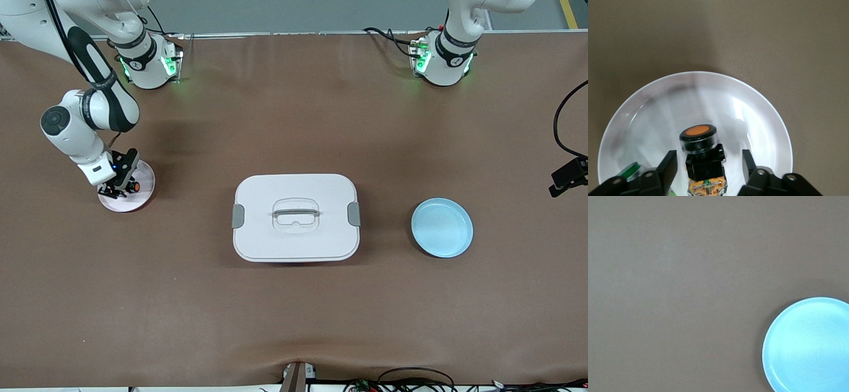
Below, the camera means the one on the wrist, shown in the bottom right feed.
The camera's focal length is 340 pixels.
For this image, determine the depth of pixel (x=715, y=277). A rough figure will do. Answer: 22 inches.
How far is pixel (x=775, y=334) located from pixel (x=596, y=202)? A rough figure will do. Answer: roughly 14 inches
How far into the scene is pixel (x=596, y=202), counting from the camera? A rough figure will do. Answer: Looks like 23 inches.
